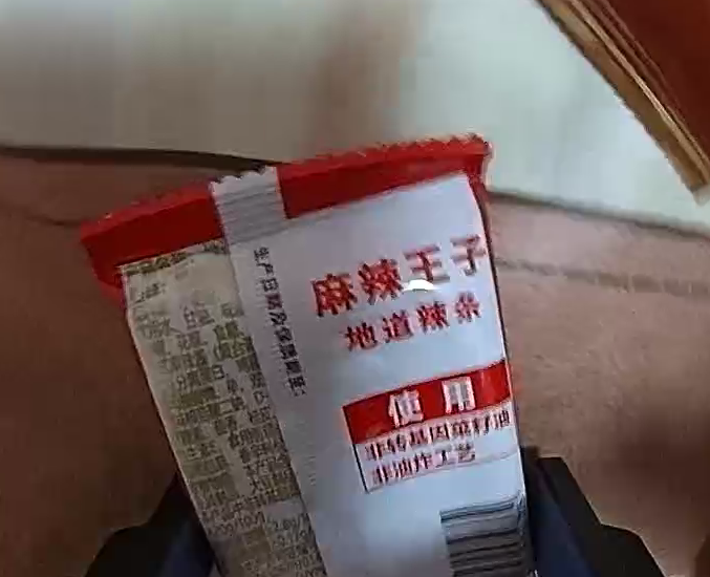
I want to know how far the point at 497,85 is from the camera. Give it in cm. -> 10.3 cm
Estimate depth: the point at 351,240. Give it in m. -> 0.090 m
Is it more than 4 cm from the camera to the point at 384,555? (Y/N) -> Y
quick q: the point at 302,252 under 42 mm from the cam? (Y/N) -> N
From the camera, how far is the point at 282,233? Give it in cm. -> 9.0 cm
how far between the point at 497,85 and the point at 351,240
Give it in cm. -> 3.9 cm
